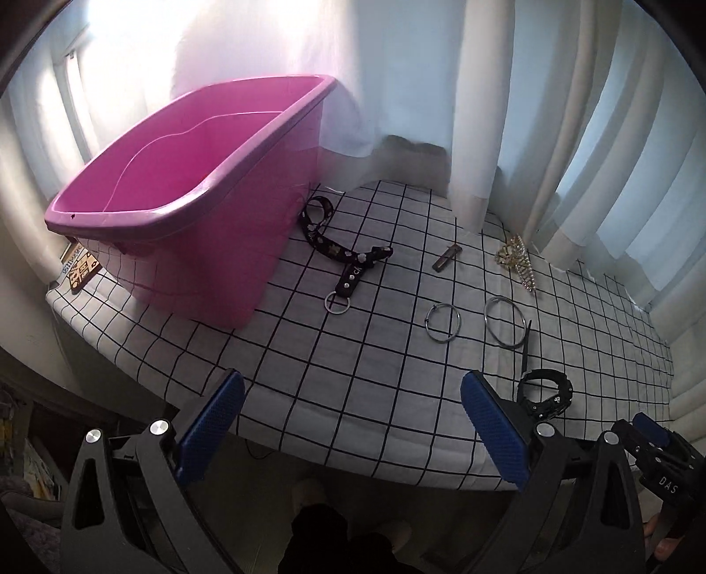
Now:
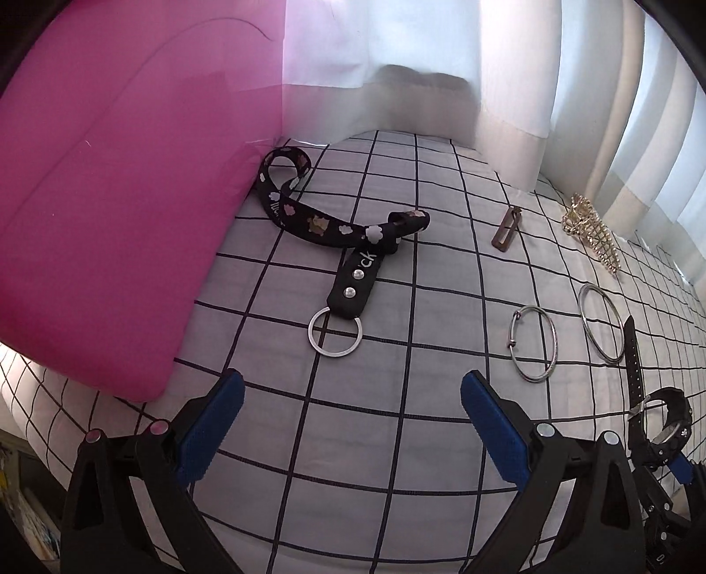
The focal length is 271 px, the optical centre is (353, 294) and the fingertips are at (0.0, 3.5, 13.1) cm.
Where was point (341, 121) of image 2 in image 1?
[354, 176]
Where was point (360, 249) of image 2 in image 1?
[354, 265]
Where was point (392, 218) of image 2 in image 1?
[373, 249]
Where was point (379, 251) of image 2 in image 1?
[363, 266]
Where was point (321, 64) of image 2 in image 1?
[344, 139]
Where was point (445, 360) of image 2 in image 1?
[389, 322]
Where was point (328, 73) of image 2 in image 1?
[348, 145]
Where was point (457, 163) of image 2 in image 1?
[428, 211]
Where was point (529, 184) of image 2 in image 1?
[476, 228]
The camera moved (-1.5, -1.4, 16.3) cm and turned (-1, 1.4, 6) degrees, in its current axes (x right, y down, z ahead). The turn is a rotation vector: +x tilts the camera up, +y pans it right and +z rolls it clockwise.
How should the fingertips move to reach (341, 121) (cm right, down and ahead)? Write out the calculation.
Match in image 1: (354, 176)
Lens distortion: too large to triangulate
Depth ≈ 24.4 cm
Right of the camera ≈ -1.3 cm
Down from the camera ≈ -18.3 cm
From the fingertips = (right, down, depth) - fingertips = (-1.3, -18.3, 24.4) - (0.0, 3.5, 13.1) = (-1.3, -21.8, 11.3) cm
Between the fingers? no
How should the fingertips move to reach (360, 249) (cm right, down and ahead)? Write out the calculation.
Match in image 1: (354, 265)
Lens distortion: small
Corrected for the turn = (354, 265) rotated by (1, -1.4, -6) degrees = (344, 261)
Disparity in x = 344 - 360 = -16 px
Pixels from centre = 344 - 353 = -9 px
Depth = (focal length * move right - pixels from centre * move ahead) / disparity = (271 * (-1.5) - (-9) * 16.3) / (-16) = (-406.5 - (-146.7)) / (-16) = -259.8 / (-16) = 16.2 cm
Right of the camera = (x - centre x) * depth / focal length = (360 - 353) * 16.2 / 271 = 0.4 cm
Down from the camera = (y - centre y) * depth / focal length = (249 - 294) * 16.2 / 271 = -2.7 cm
From the fingertips = (right, down, depth) - fingertips = (0.4, -2.7, 16.2) - (0.0, 3.5, 13.1) = (0.4, -6.2, 3.1) cm
Between the fingers? no
